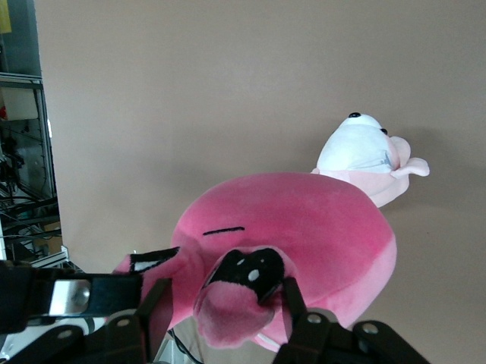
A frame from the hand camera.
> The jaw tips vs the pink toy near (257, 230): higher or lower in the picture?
lower
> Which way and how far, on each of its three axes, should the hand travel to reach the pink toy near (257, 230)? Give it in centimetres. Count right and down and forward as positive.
+1.8, -2.9, +1.9
